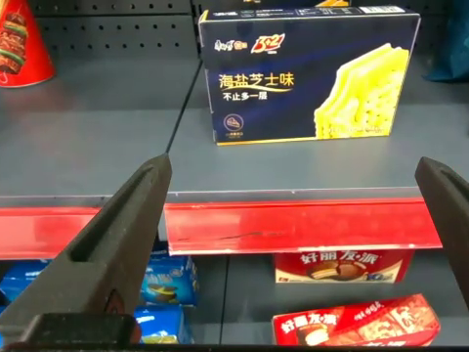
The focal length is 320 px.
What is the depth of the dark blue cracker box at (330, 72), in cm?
25.1
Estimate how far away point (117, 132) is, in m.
0.304
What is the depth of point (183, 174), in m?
0.254
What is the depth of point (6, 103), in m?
0.349
